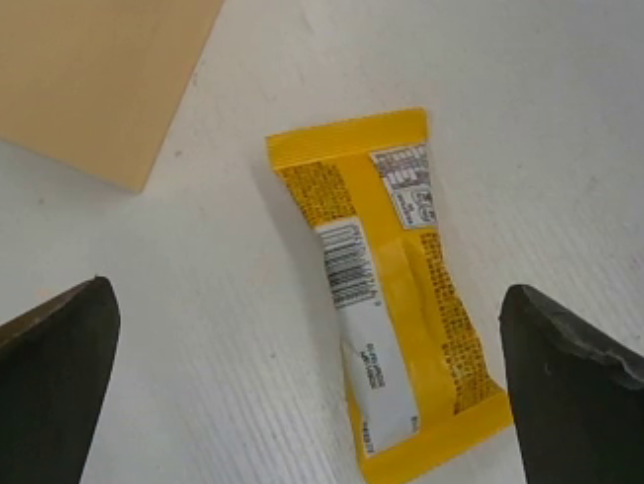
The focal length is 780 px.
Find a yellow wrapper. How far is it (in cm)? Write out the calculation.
Location: (425, 402)
Endpoints: (343, 122), (441, 462)
Size in pixels = √((441 − 343)² + (462 − 122)²) = 354 px
Actual size ≈ 13.4 cm
Depth = focal length × actual size / size in pixels = 780 × 13.4 / 354 = 29.5 cm
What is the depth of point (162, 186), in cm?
33.3
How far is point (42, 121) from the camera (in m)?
0.257
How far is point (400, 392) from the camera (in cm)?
27.5
